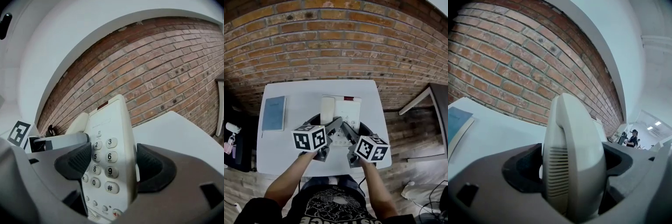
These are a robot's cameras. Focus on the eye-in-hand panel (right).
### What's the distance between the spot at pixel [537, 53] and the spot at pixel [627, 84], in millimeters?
906 millimeters

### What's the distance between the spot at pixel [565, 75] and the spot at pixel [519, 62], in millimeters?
277 millimeters

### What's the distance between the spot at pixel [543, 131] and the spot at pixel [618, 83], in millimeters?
827 millimeters

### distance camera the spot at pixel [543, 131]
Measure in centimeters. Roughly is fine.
45 centimeters

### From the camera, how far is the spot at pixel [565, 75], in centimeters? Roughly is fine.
39 centimeters

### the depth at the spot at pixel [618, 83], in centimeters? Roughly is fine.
48 centimeters

